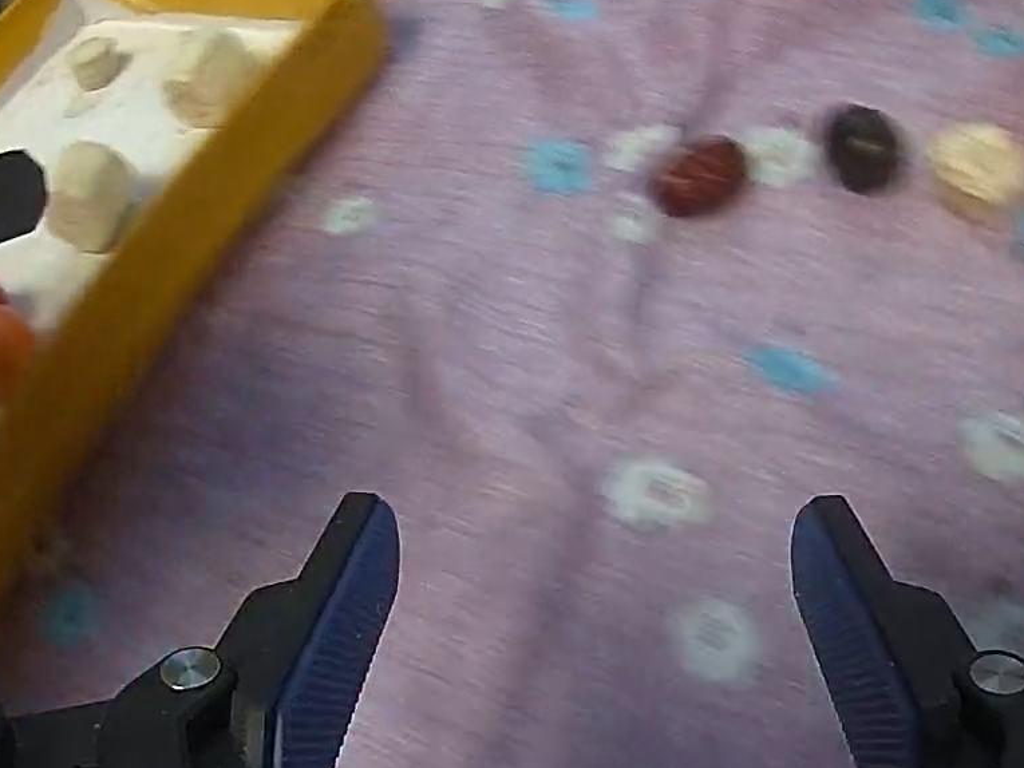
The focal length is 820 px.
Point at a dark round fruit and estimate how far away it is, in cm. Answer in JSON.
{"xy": [862, 149], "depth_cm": 21.4}
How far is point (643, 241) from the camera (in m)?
0.227
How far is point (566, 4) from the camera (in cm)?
30.4
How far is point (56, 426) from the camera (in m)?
0.199
